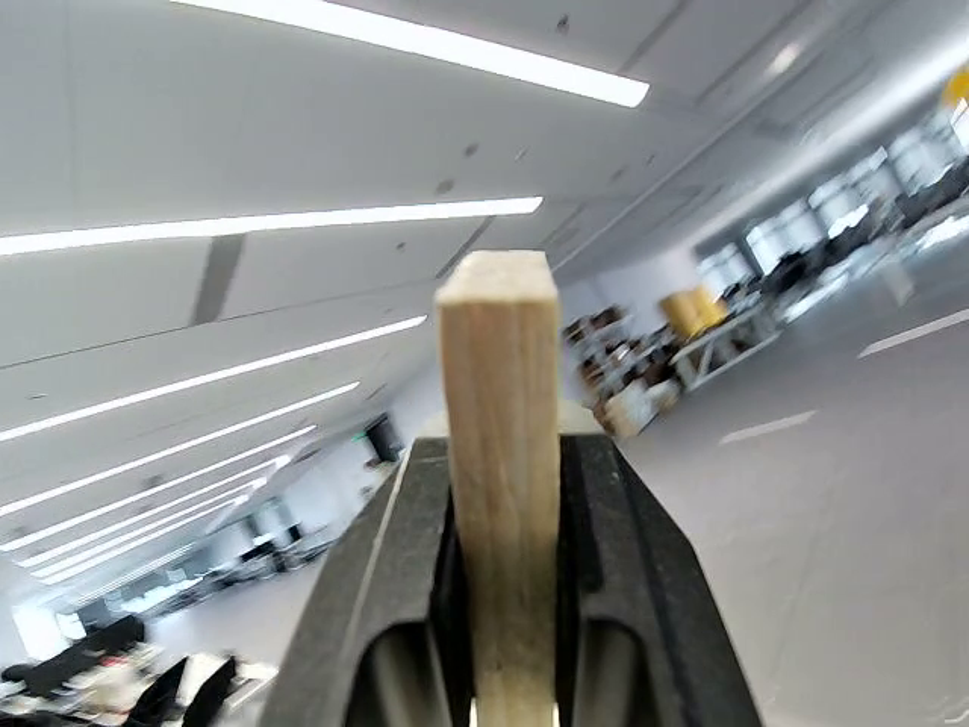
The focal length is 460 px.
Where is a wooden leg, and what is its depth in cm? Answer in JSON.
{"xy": [497, 347], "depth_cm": 5.8}
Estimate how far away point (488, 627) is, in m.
0.069
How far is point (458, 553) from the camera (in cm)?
6.5
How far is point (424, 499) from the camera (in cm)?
6.9
